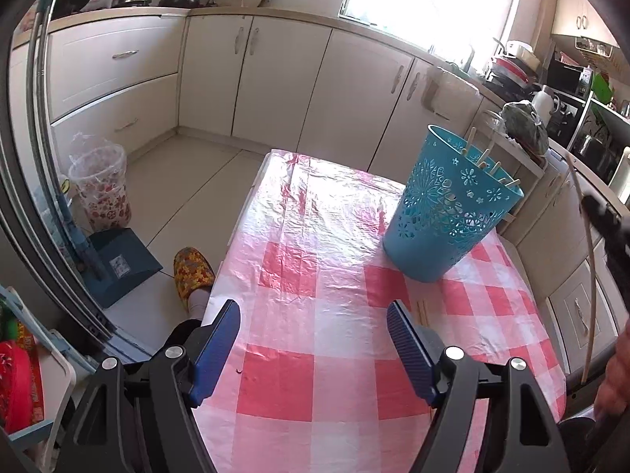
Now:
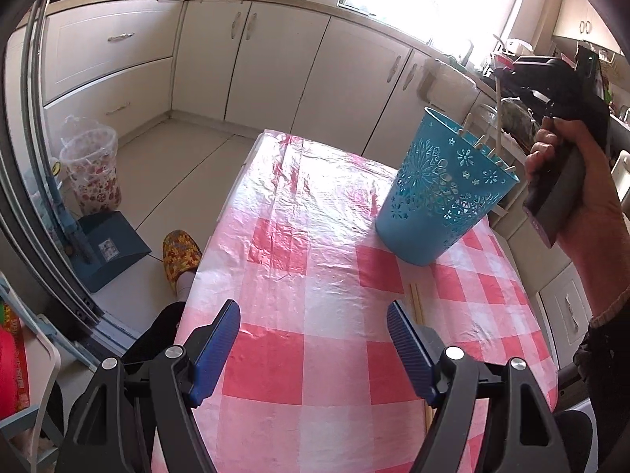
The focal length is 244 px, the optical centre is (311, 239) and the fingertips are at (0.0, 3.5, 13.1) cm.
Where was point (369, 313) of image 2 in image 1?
[377, 332]
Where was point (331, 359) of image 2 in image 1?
[340, 378]
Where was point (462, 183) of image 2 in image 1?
[466, 202]
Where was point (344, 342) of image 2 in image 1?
[353, 361]
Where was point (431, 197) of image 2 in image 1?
[436, 217]
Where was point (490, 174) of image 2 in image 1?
[494, 192]
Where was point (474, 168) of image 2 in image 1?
[478, 187]
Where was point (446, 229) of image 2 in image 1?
[451, 247]
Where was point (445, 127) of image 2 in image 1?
[448, 147]
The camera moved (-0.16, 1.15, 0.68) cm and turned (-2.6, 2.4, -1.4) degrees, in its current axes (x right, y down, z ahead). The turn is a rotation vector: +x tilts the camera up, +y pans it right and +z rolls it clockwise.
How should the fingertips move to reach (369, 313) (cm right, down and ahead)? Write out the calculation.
In image 1: (377, 332)
Lens distortion: small
Corrected for the turn = (377, 332) rotated by (2.6, -2.4, 1.4) degrees = (363, 320)
Disparity in y = 320 - 313 = 7 px, too small to triangulate
Depth by eye ≈ 21.0 cm
Right of the camera ≈ 5.2 cm
Down from the camera ≈ 6.7 cm
Offset = (right, down, depth) - fingertips = (5.2, 6.7, 21.0) - (0.0, 3.5, 13.1) = (5.2, 3.2, 7.9) cm
Between the fingers? no
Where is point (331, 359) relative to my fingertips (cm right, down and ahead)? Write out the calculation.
In image 1: (340, 378)
Lens distortion: too large to triangulate
Depth by eye ≈ 16.9 cm
Right of the camera ≈ 1.5 cm
Down from the camera ≈ 9.1 cm
Offset = (right, down, depth) - fingertips = (1.5, 9.1, 16.9) - (0.0, 3.5, 13.1) = (1.5, 5.6, 3.8) cm
Between the fingers? no
